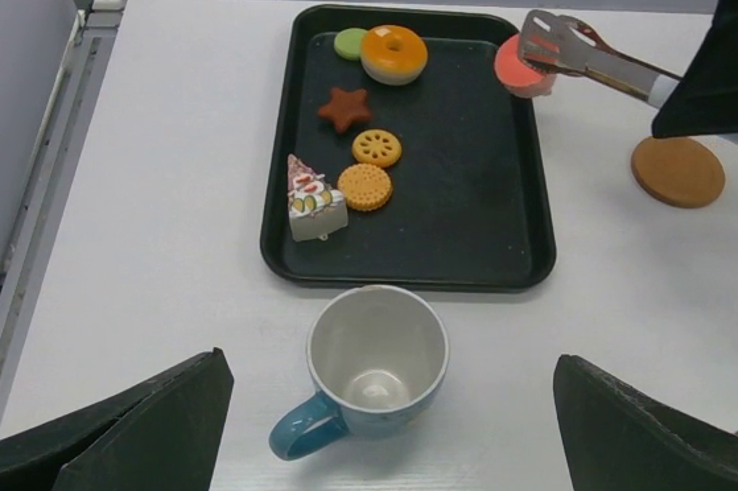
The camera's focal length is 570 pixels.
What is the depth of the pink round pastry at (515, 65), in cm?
50.6
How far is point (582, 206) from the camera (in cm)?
52.5
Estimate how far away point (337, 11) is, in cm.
61.3
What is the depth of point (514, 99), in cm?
57.8
